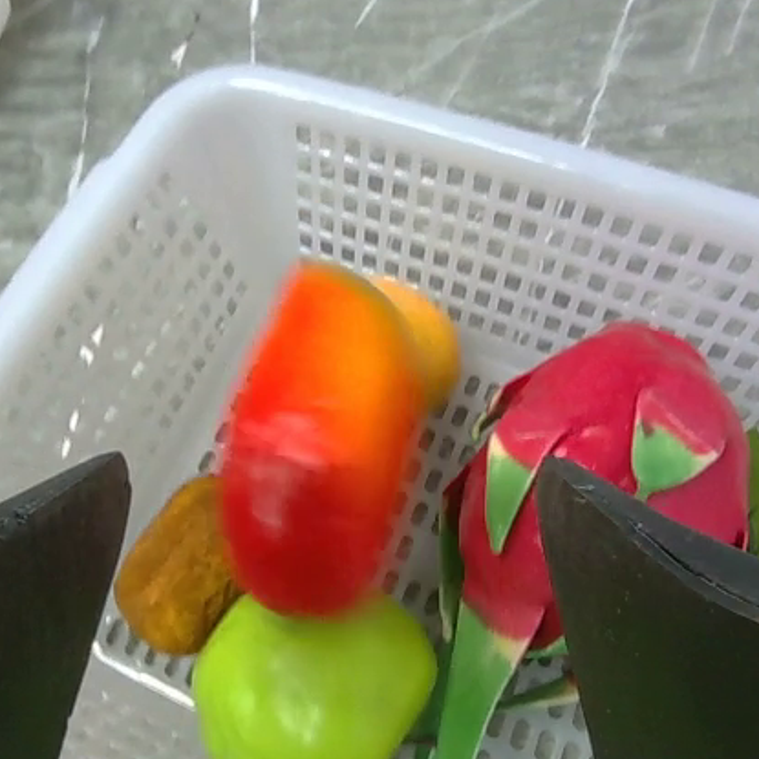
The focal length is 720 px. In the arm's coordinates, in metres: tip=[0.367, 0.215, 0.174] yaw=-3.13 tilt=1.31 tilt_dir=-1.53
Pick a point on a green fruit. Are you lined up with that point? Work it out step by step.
Green fruit: at (304, 701)
Spot straight below the gripper: (349, 518)
Gap right in the picture ≈ -0.018 m
Gap up in the picture ≈ -0.042 m
Picture right, in the arm's axes = (cos(yaw), sin(yaw)) = (cos(-3.13), sin(-3.13)) = (-1.000, -0.012)
Picture up, in the arm's axes = (-sin(yaw), cos(yaw)) = (0.012, -1.000)
Move = gap right × picture right + gap up × picture up = -0.018 × (-1.000, -0.012) + (-0.042) × (0.012, -1.000) = (0.017, 0.042) m
Goal = tip + move = (0.367, 0.215) + (0.017, 0.042) = (0.384, 0.257) m
Length of the move = √(0.017² + 0.042²) = 0.045 m
Lined up (within 0.02 m)? 0.045 ≥ 0.02, so no
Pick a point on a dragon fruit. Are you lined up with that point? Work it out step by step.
Dragon fruit: at (597, 427)
Spot straight below the gripper: (349, 518)
Gap right in the picture ≈ 0.071 m
Gap up in the picture ≈ 0.035 m
Picture right, in the arm's axes = (cos(yaw), sin(yaw)) = (cos(-3.13), sin(-3.13)) = (-1.000, -0.012)
Picture up, in the arm's axes = (-sin(yaw), cos(yaw)) = (0.012, -1.000)
Move = gap right × picture right + gap up × picture up = 0.071 × (-1.000, -0.012) + 0.035 × (0.012, -1.000) = (-0.071, -0.036) m
Goal = tip + move = (0.367, 0.215) + (-0.071, -0.036) = (0.296, 0.179) m
Length of the move = √((-0.071)² + (-0.036)²) = 0.080 m
Lined up (within 0.02 m)? 0.080 ≥ 0.02, so no
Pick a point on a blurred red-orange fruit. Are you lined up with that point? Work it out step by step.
Blurred red-orange fruit: at (319, 434)
Spot straight below the gripper: (349, 518)
Gap right in the picture ≈ -0.008 m
Gap up in the picture ≈ 0.020 m
Picture right, in the arm's axes = (cos(yaw), sin(yaw)) = (cos(-3.13), sin(-3.13)) = (-1.000, -0.012)
Picture up, in the arm's axes = (-sin(yaw), cos(yaw)) = (0.012, -1.000)
Move = gap right × picture right + gap up × picture up = -0.008 × (-1.000, -0.012) + 0.020 × (0.012, -1.000) = (0.008, -0.020) m
Goal = tip + move = (0.367, 0.215) + (0.008, -0.020) = (0.375, 0.195) m
Length of the move = √(0.008² + (-0.020)²) = 0.022 m
Lined up (within 0.02 m)? 0.022 ≥ 0.02, so no
